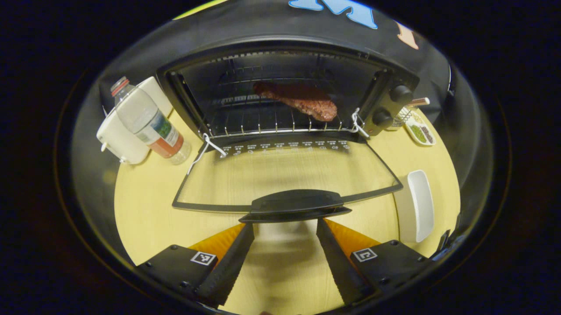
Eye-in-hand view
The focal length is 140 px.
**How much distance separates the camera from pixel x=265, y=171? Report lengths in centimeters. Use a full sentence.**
Pixel x=265, y=171 appears at a camera distance of 21.1 cm.

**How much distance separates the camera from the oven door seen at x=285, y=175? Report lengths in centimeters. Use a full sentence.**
The oven door seen at x=285, y=175 appears at a camera distance of 20.8 cm.

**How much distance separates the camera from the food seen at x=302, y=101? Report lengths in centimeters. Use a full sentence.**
The food seen at x=302, y=101 appears at a camera distance of 17.8 cm.

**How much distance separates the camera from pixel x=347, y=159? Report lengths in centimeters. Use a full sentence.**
Pixel x=347, y=159 appears at a camera distance of 22.3 cm.

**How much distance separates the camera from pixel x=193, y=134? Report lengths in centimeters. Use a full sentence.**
Pixel x=193, y=134 appears at a camera distance of 26.0 cm.

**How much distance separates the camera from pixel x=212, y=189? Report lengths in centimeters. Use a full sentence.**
Pixel x=212, y=189 appears at a camera distance of 19.4 cm.

